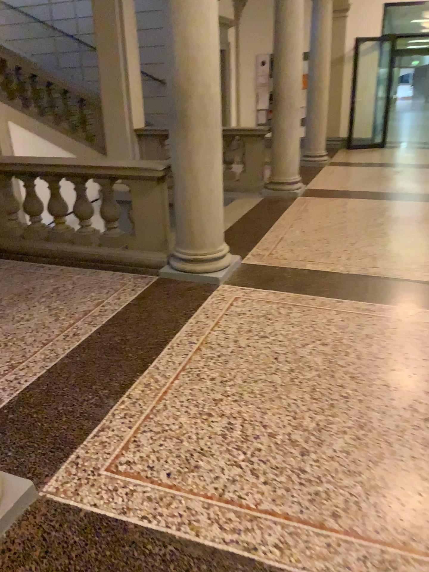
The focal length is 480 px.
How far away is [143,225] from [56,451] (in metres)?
2.28

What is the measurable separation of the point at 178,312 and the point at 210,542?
177 cm

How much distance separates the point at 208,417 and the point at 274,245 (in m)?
2.52

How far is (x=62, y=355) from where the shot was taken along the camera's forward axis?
9.04 ft

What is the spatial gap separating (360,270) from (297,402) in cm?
187

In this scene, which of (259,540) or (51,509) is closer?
(259,540)

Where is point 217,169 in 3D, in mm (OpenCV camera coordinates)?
(24, -830, 3592)

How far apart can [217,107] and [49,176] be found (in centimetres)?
166

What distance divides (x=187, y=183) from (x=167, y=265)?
733 mm

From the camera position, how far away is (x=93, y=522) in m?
1.69

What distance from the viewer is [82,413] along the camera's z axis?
2.26 metres

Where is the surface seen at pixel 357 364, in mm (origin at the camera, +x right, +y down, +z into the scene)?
(785, 461, 2594)

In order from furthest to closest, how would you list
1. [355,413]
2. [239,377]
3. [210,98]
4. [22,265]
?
1. [22,265]
2. [210,98]
3. [239,377]
4. [355,413]

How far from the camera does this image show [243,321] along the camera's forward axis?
3.08 meters

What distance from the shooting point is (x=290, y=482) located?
184 centimetres

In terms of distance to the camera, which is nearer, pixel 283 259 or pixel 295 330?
pixel 295 330

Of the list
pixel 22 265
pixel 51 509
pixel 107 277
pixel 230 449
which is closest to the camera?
pixel 51 509

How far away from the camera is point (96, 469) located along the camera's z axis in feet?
6.32

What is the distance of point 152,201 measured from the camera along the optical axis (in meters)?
3.88

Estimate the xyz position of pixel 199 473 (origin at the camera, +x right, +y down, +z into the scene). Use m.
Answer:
(-0.06, 0.77, 1.89)

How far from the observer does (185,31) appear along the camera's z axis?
10.4 ft

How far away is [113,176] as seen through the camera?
13.0ft

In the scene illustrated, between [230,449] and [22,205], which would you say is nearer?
[230,449]
